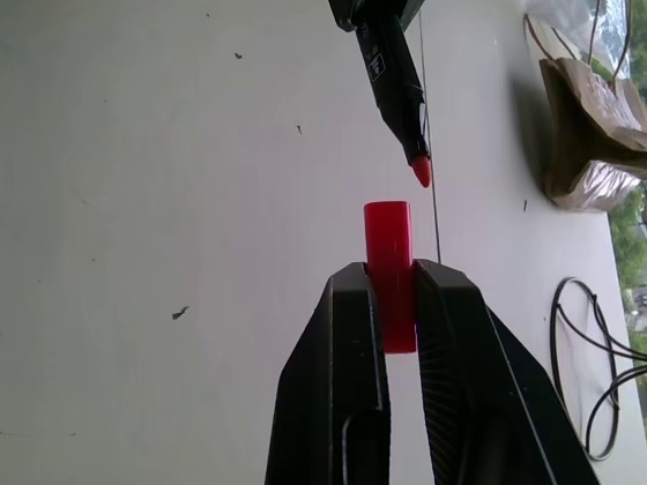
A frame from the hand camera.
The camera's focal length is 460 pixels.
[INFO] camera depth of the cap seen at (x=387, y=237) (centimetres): 10.1
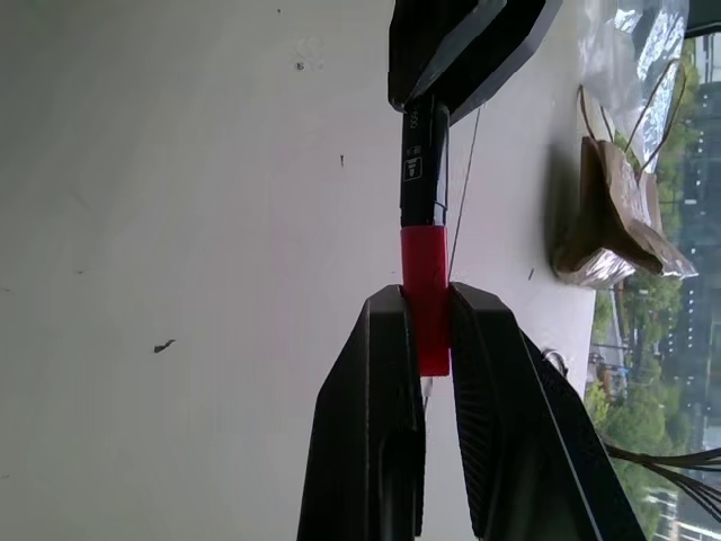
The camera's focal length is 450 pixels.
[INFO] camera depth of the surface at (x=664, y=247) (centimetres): 37.6
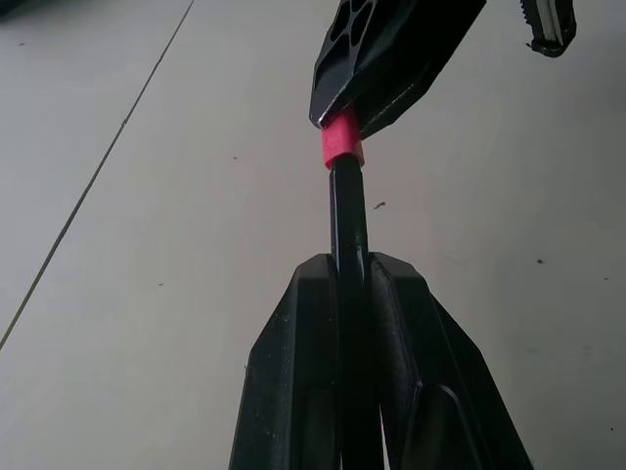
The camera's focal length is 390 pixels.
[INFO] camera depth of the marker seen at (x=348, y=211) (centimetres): 9.5
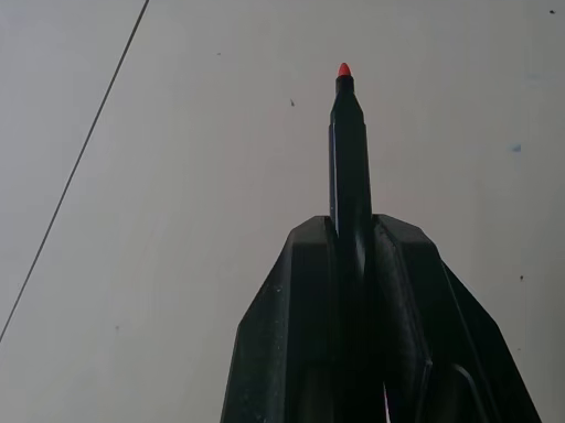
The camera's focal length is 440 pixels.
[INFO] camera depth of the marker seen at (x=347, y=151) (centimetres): 9.6
